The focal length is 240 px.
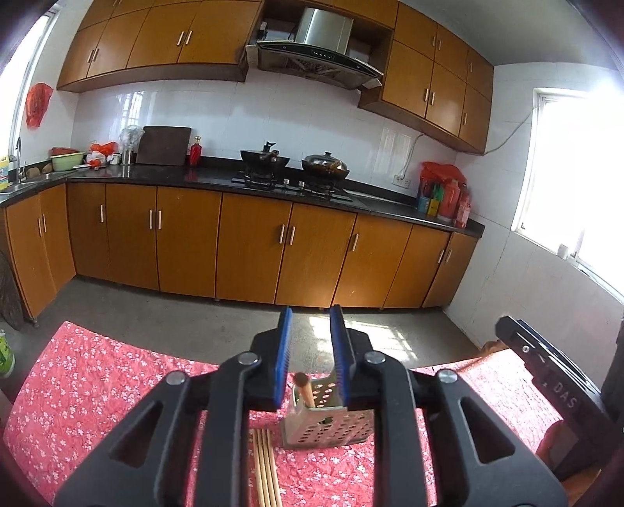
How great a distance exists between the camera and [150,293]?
51.94 inches

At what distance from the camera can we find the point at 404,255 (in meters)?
1.539

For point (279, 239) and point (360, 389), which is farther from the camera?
point (279, 239)

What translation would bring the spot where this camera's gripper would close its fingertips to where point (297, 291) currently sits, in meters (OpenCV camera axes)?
(-0.086, 0.197, 1.364)

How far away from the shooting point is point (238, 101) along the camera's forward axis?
1.416 meters

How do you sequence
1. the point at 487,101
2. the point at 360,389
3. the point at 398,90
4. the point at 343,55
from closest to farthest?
the point at 360,389
the point at 343,55
the point at 398,90
the point at 487,101

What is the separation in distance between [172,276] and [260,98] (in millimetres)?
1351

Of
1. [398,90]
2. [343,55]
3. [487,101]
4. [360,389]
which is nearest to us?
[360,389]

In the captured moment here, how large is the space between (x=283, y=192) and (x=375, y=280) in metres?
0.843

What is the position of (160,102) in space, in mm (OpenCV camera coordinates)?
(-1137, -1144, 1265)

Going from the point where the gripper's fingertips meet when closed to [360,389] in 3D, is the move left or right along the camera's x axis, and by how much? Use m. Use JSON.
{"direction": "right", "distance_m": 0.017}

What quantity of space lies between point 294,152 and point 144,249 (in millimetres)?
1223

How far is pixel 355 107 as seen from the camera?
5.225 ft

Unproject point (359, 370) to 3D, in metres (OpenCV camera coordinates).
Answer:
(0.018, 0.042, 0.079)

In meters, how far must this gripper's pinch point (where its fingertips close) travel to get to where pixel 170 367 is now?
0.331

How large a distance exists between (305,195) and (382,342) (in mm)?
1026

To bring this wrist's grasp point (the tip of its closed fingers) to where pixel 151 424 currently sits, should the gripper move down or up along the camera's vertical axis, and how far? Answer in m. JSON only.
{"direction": "down", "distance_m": 0.020}

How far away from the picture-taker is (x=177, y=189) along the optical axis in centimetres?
107.9

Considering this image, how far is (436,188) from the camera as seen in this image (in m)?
1.817

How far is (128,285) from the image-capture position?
1292 mm

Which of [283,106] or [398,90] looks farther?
[283,106]

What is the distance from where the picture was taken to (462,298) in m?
1.758

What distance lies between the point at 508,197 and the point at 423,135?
917 mm

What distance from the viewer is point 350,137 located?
66.46 inches

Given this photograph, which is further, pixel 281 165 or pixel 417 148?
pixel 417 148

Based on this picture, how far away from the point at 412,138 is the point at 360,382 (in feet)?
7.124

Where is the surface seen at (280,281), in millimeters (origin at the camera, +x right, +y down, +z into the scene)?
(-186, 162, 1437)
